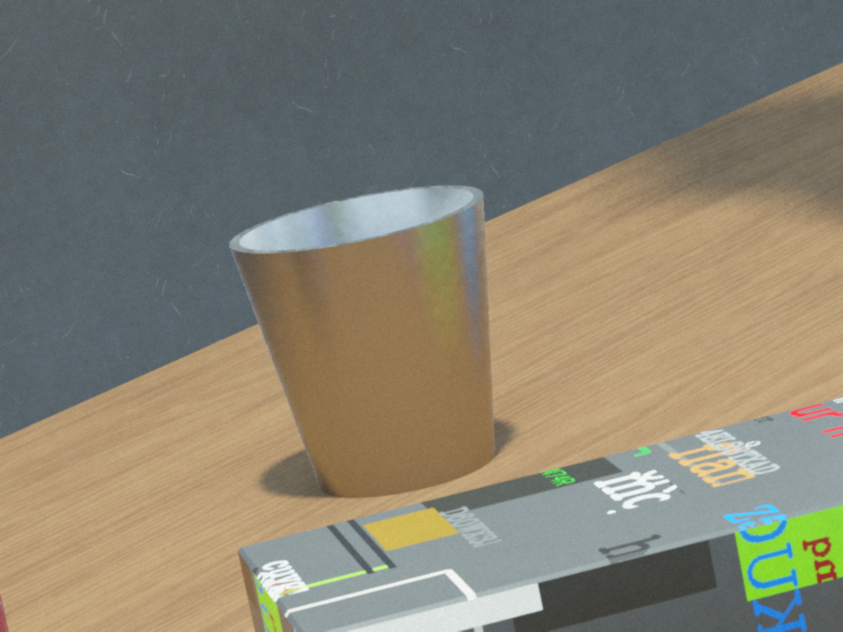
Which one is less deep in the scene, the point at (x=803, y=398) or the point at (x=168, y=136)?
the point at (x=803, y=398)
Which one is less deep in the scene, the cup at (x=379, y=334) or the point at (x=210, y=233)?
the cup at (x=379, y=334)
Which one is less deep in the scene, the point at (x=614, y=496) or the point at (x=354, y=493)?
the point at (x=614, y=496)
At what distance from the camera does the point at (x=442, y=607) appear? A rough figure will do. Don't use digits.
sixty-five centimetres
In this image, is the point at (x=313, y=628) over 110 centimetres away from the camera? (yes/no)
no
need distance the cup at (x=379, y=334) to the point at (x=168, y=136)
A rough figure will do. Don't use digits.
forty-two centimetres
